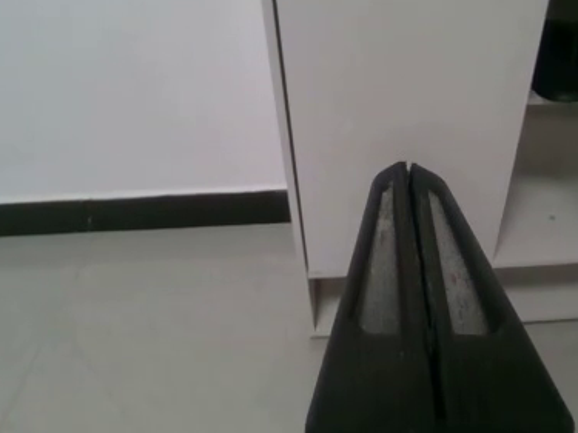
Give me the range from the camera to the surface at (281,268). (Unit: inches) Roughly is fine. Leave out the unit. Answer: 35
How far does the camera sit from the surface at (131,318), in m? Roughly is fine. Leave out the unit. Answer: 0.85
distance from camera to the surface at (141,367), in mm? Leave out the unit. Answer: 781
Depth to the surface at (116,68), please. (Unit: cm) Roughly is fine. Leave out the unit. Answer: 79
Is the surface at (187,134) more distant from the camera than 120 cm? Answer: no
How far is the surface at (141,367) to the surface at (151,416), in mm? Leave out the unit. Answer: 80
